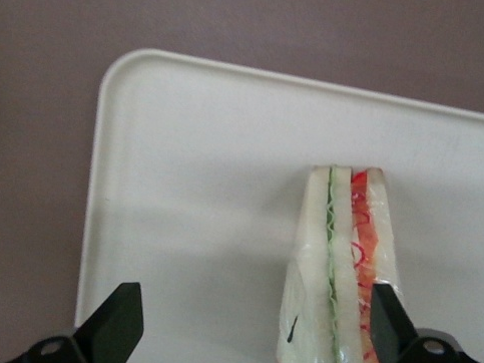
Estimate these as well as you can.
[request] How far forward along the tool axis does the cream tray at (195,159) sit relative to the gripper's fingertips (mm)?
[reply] 104 millimeters
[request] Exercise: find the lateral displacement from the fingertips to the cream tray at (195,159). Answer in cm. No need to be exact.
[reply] 5 centimeters to the left
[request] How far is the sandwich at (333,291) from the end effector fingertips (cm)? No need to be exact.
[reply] 6 centimeters
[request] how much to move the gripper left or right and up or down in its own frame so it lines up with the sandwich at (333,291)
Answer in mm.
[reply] 36 millimeters to the right, 21 millimeters down
